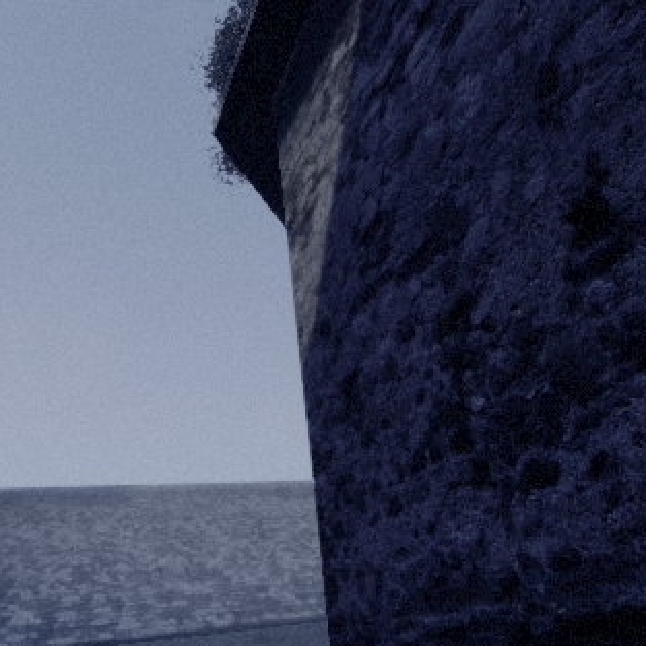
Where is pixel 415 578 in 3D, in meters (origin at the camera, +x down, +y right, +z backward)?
(1.41, 0.51, -3.61)

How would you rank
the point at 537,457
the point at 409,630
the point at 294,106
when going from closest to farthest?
the point at 537,457 → the point at 409,630 → the point at 294,106

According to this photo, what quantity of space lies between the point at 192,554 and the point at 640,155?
2548 centimetres

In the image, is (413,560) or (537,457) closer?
(537,457)

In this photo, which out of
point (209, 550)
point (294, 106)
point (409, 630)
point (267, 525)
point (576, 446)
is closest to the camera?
point (576, 446)

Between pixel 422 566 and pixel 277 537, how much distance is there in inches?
989

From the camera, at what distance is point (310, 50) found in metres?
5.70

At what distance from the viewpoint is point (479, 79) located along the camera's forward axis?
3.36m

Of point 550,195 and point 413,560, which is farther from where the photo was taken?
point 413,560

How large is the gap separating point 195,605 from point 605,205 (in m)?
23.2

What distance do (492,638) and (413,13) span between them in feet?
11.4

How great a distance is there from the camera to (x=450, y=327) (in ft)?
11.3

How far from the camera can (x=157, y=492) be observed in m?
29.2

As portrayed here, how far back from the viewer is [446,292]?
3512mm

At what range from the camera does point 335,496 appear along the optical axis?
4652 millimetres

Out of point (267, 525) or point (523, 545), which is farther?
point (267, 525)

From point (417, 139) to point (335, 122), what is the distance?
1353mm

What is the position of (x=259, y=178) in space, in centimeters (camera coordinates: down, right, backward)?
(-159, -71, -732)

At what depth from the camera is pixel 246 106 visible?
254 inches

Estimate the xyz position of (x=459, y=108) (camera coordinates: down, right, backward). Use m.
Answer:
(-1.13, 0.72, -3.52)

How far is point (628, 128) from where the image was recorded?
8.09 ft

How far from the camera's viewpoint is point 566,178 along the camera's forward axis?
108 inches

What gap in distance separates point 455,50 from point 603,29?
43.3 inches
